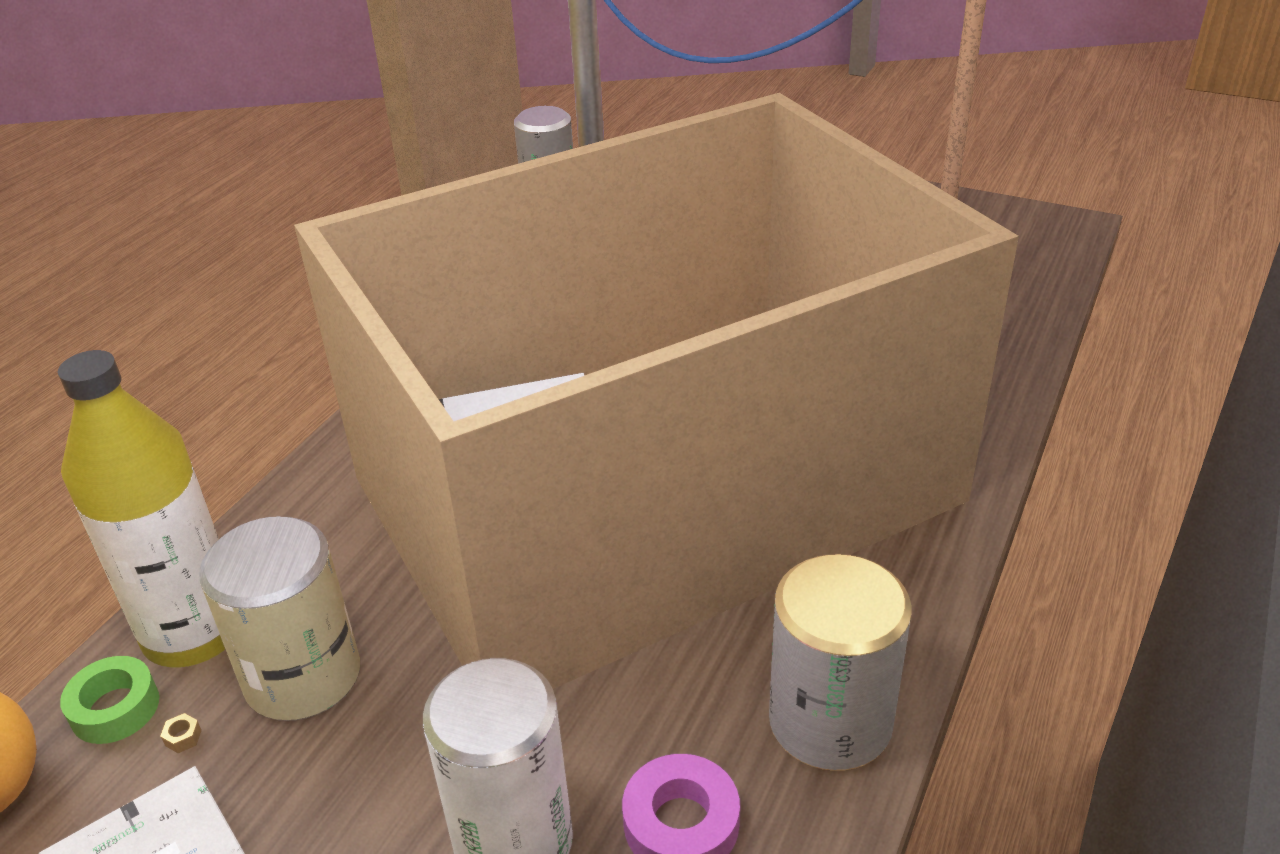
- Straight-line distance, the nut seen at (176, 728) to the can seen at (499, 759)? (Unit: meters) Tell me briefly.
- I'd say 0.273 meters.
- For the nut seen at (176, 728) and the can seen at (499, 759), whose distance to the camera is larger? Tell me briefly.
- The nut, by depth.
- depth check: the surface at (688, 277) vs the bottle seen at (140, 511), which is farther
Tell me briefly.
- The surface at (688, 277) is further.
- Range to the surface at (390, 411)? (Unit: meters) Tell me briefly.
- It's 0.684 meters away.
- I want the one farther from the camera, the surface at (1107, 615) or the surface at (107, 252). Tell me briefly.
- My answer is the surface at (107, 252).
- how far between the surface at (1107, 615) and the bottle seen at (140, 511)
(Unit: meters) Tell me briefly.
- Just about 1.591 meters.
